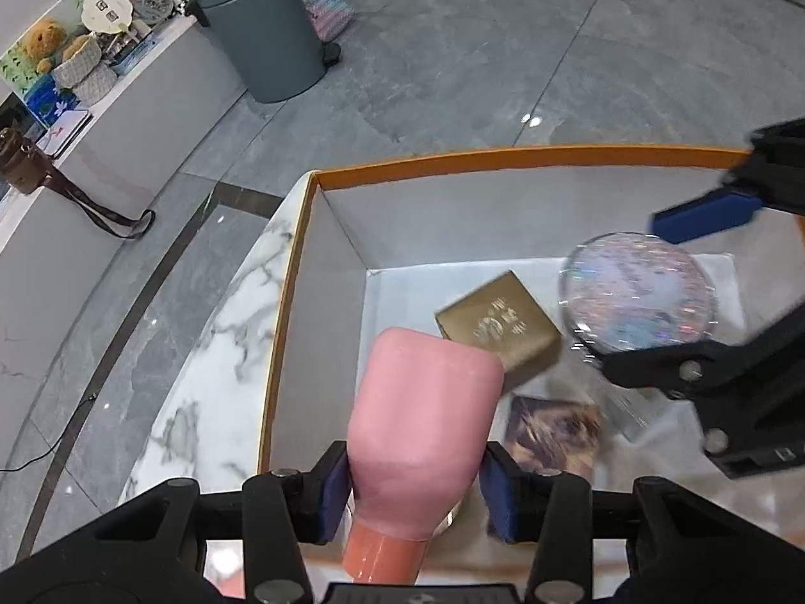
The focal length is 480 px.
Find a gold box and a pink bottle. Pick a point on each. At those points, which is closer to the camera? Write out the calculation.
Gold box: pixel (500, 325), depth ≈ 28.4 cm
Pink bottle: pixel (421, 424), depth ≈ 13.0 cm
Comparison: 13.0 < 28.4
Closer: pink bottle
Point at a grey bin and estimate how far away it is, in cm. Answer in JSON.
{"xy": [260, 23], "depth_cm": 94.6}
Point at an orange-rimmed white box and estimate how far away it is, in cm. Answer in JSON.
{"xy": [291, 271], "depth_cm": 24.7}
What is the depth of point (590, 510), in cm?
8.5
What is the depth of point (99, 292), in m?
1.039
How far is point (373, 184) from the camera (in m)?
0.280
